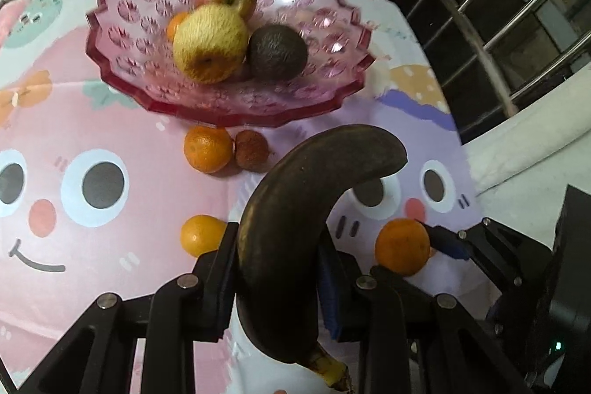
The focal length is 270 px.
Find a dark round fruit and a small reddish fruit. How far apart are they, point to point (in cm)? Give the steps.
Dark round fruit: at (277, 53), depth ≈ 21.0 cm
Small reddish fruit: at (251, 149), depth ≈ 21.5 cm
Offset in the image plane ≈ 8.3 cm
Depth offset = 21.5 - 21.0 = 0.5 cm
Distance = √(offset in the image plane² + depth offset²) = √(8.3² + 0.5²) = 8.3 cm
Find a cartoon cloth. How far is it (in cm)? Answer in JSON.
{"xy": [67, 182], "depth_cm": 18.5}
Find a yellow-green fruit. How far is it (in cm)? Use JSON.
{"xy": [210, 43], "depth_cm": 19.2}
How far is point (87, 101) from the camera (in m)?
0.215
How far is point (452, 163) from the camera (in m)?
0.304
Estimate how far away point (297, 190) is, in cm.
10.2
